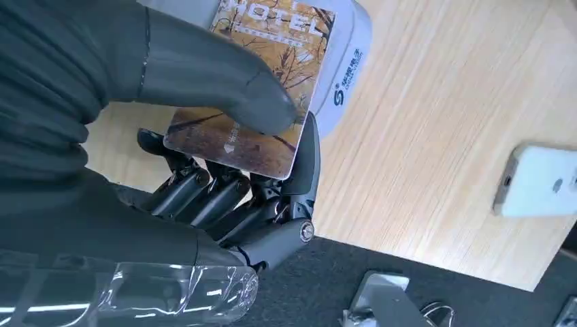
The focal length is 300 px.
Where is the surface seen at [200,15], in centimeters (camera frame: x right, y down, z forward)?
(-4.4, -7.4, 14.3)

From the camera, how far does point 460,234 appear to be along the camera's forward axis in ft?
1.02

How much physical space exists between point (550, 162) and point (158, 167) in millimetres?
381

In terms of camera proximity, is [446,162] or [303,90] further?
[446,162]

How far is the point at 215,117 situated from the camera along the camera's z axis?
12.2 centimetres

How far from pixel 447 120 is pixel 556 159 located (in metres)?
0.17

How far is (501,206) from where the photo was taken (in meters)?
0.31

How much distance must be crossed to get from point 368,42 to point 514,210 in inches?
10.56

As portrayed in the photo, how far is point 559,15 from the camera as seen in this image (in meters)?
0.26

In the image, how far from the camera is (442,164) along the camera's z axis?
26.6cm

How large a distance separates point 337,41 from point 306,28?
0.05 meters

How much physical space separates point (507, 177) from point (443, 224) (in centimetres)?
8.8

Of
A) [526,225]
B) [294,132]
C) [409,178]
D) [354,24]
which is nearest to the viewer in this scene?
[294,132]

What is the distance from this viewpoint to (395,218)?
0.868ft

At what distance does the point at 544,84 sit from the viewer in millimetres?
286

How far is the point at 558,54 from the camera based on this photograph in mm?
279

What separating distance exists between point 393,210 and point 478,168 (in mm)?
106

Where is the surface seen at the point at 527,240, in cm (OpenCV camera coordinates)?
(29.7, 9.3, 36.3)

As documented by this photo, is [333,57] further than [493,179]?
No

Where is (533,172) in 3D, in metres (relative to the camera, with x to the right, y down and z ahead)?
(0.256, 0.007, 0.306)

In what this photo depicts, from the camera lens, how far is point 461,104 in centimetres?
25.0

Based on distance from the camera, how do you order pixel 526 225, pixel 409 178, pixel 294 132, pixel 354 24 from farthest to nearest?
pixel 526 225 → pixel 409 178 → pixel 354 24 → pixel 294 132

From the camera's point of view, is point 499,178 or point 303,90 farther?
point 499,178
